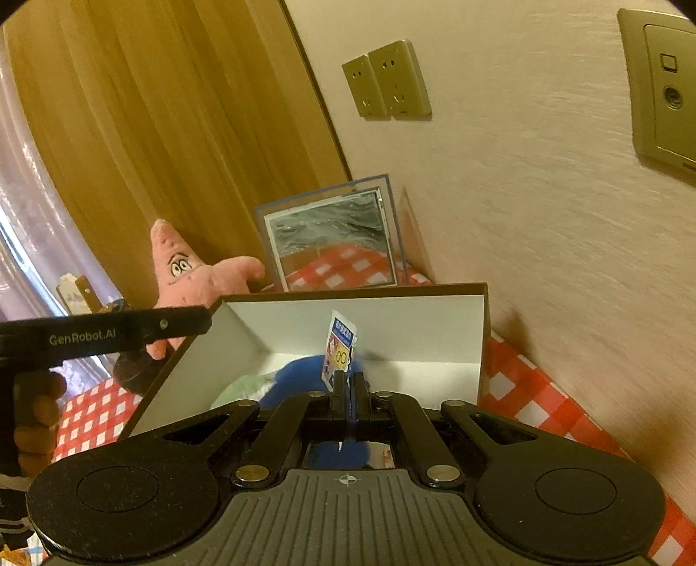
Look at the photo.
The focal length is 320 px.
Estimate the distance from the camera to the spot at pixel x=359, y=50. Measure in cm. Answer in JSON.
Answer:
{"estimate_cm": 32.3}
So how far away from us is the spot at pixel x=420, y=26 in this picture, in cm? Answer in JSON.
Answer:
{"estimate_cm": 21.2}
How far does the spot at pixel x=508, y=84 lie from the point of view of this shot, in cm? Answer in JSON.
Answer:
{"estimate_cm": 17.8}
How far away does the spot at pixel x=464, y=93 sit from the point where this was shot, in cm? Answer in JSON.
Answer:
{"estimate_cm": 22.6}
